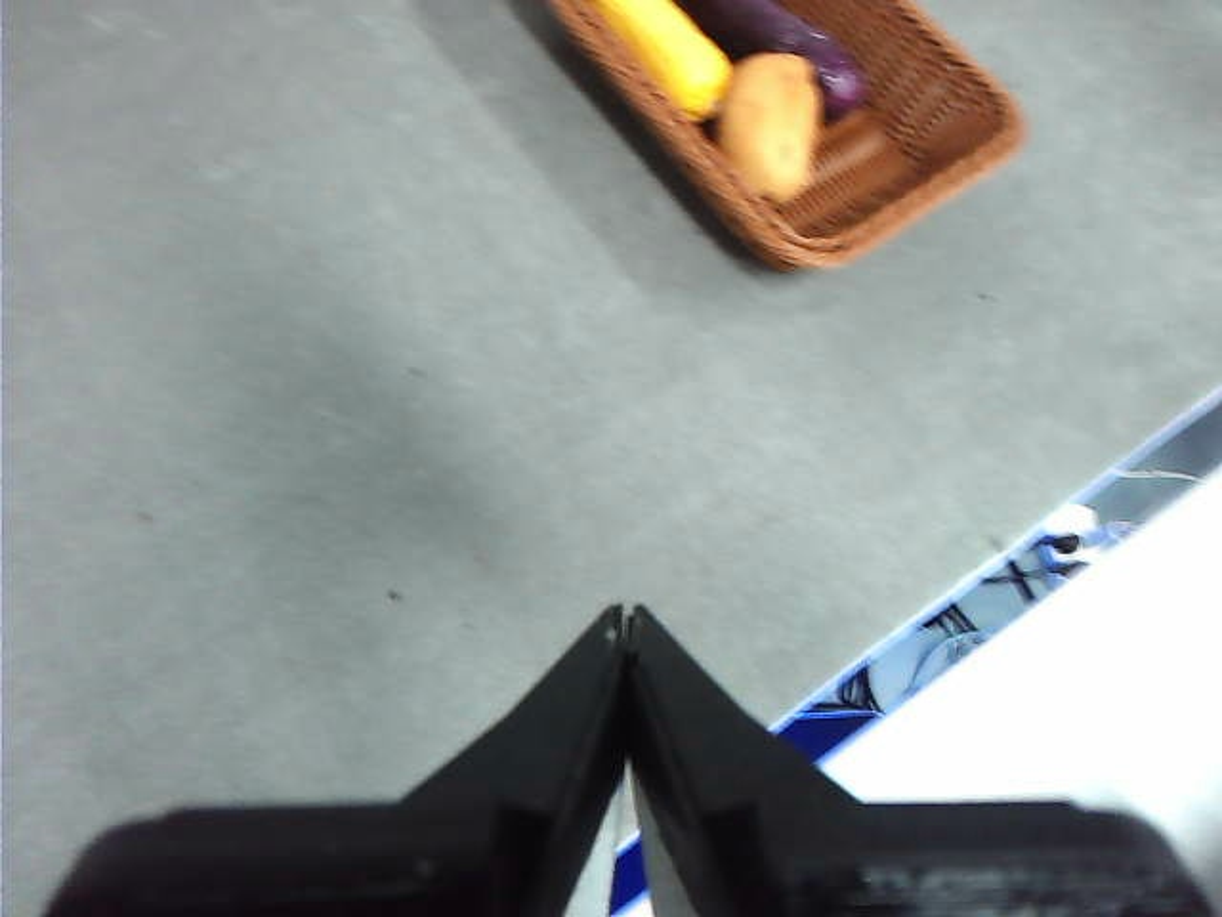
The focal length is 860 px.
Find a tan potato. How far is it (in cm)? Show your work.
Location: (770, 127)
Edges: (716, 128), (820, 128)
Size in the image = 820 - 716 = 104 px
True size ≈ 5.9 cm
Distance = focal length · true size / size in the image = 860 · 5.9 / 104 = 48.8 cm
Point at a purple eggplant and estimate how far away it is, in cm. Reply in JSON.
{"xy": [793, 44], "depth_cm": 51.5}
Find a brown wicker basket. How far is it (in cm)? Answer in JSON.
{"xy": [898, 165], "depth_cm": 54.2}
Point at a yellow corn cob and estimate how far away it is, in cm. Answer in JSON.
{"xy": [665, 48], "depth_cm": 49.3}
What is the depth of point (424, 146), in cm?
51.7
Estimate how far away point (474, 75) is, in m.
0.542
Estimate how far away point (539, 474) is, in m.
0.449
